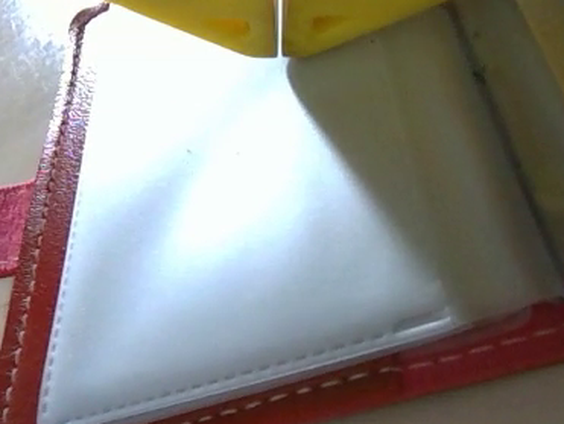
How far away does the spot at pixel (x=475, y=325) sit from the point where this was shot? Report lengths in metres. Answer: Around 0.056 metres
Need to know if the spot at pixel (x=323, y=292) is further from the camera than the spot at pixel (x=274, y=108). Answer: No
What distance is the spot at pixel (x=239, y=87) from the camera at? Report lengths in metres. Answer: Around 0.094 metres
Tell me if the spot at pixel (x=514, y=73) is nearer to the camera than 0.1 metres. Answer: Yes
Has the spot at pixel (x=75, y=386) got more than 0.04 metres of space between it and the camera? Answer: Yes
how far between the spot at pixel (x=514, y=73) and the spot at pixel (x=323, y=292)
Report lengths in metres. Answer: Around 0.033 metres
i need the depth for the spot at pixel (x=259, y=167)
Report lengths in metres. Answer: Around 0.082 metres
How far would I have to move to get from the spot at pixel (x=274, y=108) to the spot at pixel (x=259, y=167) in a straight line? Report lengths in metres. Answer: Around 0.010 metres
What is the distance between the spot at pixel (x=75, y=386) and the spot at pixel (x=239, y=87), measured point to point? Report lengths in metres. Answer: Around 0.050 metres
